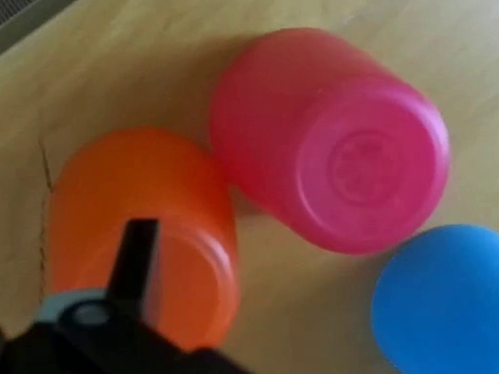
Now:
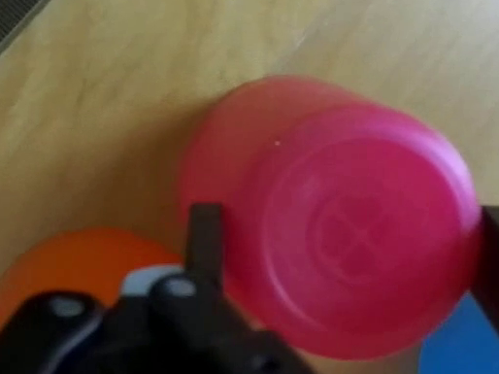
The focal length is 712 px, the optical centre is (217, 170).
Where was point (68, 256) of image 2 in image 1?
[138, 148]
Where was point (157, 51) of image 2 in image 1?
[236, 1]
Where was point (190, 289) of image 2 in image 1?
on the gripper
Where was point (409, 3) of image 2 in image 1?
[441, 7]
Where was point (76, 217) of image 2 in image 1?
[142, 117]
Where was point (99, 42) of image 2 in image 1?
out of view
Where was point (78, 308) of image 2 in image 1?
on the gripper
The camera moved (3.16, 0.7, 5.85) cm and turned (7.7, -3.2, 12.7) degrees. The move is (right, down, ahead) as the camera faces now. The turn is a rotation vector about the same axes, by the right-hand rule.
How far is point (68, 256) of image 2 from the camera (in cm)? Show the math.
Same point in image 1: (138, 148)
Lens distortion: small
Without the rotation = (138, 148) rotated by (-7.7, 3.2, -12.7) degrees = (185, 257)
Parallax in x = 185 − 68 = 117 px
Pixels from centre = 185 − 217 = -32 px
Depth = (focal length × move right − pixels from centre × move ahead) / parallax = (712 × 3.16 − (-32) × 5.85) / 117 = (2249.92 − (-187.2)) / 117 = 2437.12 / 117 = 20.8 cm
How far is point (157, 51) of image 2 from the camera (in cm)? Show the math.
Same point in image 1: (236, 1)
Lens distortion: small
Without the rotation = (236, 1) rotated by (-7.7, 3.2, -12.7) degrees = (248, 94)
Parallax in x = 248 − 157 = 91 px
Pixels from centre = 248 − 217 = 31 px
Depth = (focal length × move right − pixels from centre × move ahead) / parallax = (712 × 3.16 − 31 × 5.85) / 91 = (2249.92 − 181.35) / 91 = 2068.57 / 91 = 22.7 cm
